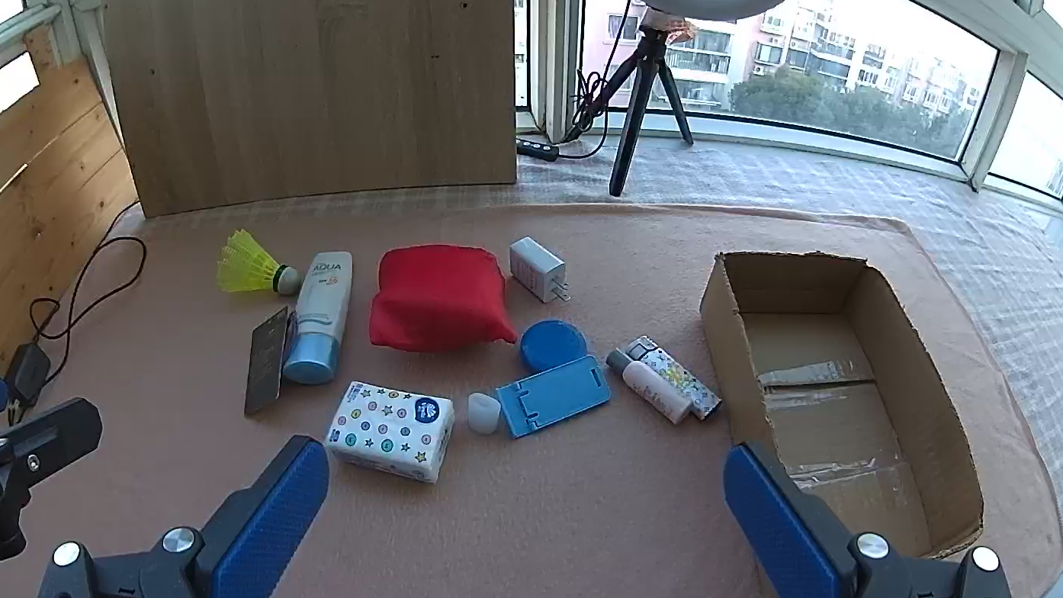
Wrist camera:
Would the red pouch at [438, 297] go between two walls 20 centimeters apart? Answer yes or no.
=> yes
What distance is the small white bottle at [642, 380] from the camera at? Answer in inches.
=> 12.7 inches
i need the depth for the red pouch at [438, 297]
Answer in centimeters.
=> 33.1 centimeters
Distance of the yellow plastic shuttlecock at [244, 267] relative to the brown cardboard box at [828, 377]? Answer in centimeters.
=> 52.1 centimeters
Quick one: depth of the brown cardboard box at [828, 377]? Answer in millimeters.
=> 328 millimeters
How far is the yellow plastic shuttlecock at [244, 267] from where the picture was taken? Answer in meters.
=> 0.379 meters
